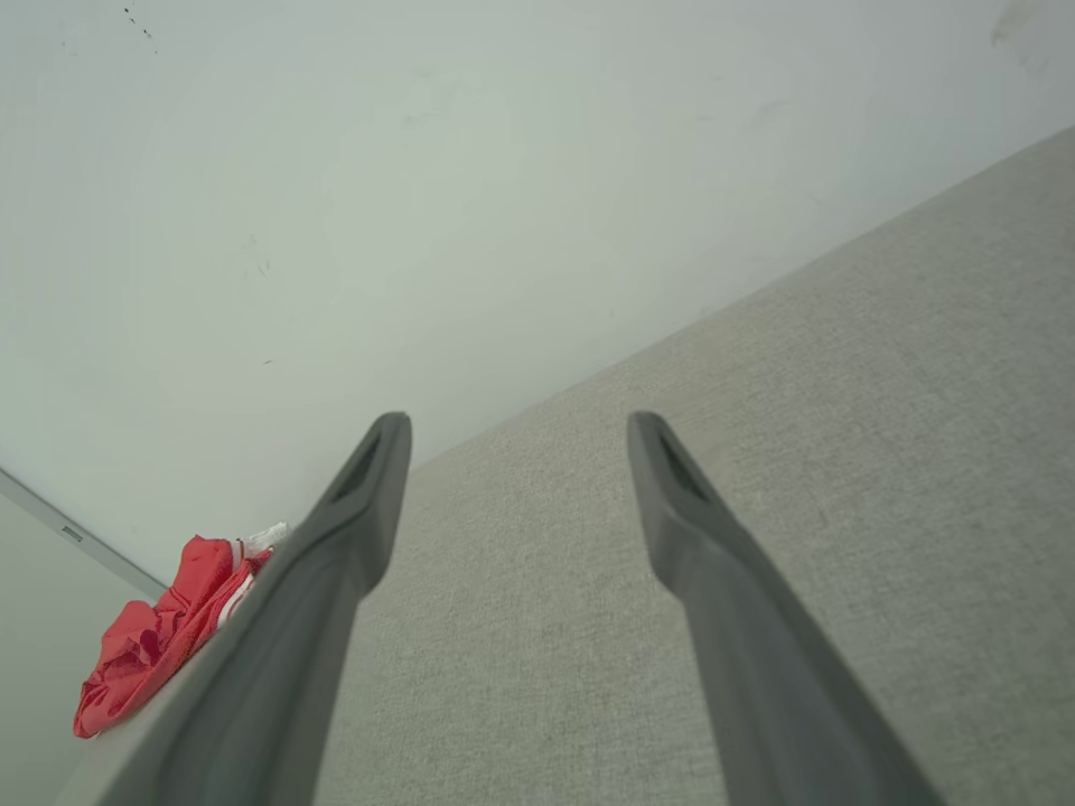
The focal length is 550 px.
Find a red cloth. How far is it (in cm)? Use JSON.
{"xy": [156, 636], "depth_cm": 53.9}
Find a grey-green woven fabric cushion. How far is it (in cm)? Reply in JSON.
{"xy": [947, 410], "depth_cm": 23.0}
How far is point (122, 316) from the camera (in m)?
0.73
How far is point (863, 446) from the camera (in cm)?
24.2
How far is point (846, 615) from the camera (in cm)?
19.5
